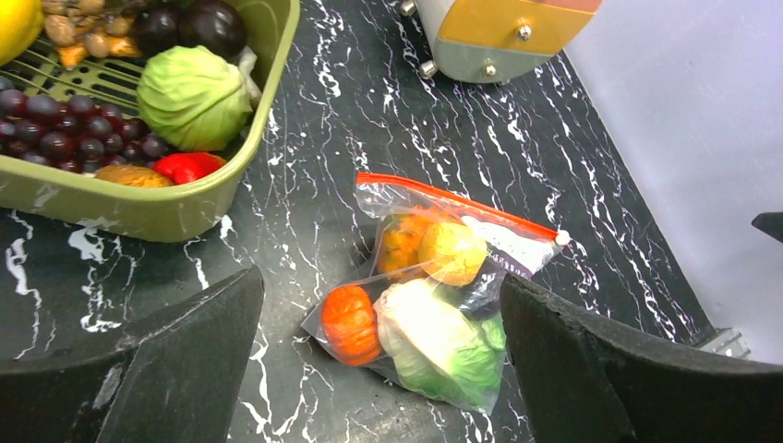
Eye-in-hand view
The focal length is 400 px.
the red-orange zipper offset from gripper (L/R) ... Left 1.8 centimeters
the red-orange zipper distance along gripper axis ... 22.1 centimeters
